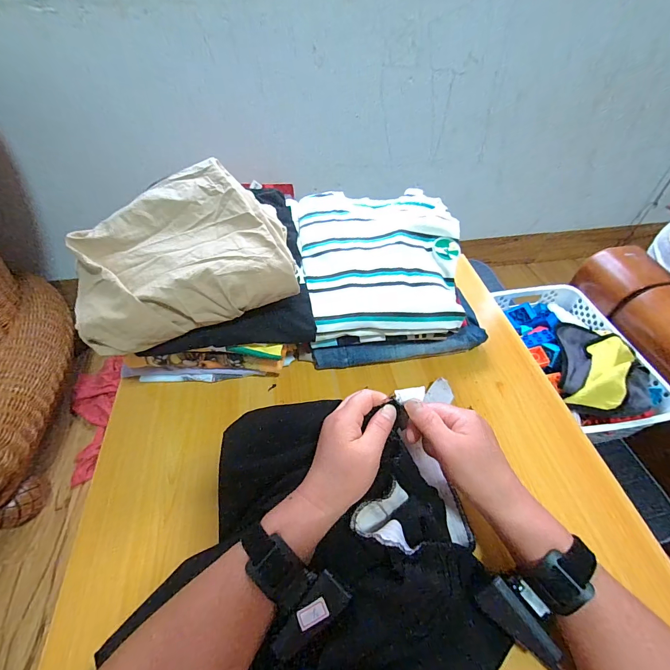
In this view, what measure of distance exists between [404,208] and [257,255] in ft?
0.852

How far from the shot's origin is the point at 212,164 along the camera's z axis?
0.444 metres

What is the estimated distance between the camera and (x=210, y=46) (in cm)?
82.4

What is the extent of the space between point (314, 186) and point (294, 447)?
92.0cm

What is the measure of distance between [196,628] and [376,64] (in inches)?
44.46

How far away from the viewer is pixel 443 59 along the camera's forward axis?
902 millimetres

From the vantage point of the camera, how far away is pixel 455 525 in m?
0.353

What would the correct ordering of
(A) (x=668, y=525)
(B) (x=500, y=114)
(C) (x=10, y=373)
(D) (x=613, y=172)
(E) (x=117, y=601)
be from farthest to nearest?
(D) (x=613, y=172), (B) (x=500, y=114), (C) (x=10, y=373), (A) (x=668, y=525), (E) (x=117, y=601)

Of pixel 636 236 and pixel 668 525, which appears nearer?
pixel 668 525

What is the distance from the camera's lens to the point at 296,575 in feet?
0.953

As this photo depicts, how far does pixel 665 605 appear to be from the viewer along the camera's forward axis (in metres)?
0.325

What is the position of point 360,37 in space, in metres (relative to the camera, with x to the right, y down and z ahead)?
(0.062, -0.724, 0.846)

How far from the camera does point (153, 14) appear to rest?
0.771 metres

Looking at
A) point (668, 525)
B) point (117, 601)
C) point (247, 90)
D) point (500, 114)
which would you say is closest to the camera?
point (117, 601)

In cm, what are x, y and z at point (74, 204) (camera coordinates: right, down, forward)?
(-74.2, -37.2, 99.0)

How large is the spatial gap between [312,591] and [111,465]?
0.283 metres

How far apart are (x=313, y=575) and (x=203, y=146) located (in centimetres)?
107.3

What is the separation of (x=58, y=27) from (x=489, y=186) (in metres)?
1.263

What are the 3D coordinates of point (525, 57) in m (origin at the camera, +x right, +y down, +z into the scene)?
(0.522, -0.758, 0.949)

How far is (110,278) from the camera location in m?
0.366

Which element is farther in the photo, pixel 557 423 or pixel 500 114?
pixel 500 114

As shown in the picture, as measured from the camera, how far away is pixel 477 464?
30.4 cm

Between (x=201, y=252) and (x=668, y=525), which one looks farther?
(x=668, y=525)
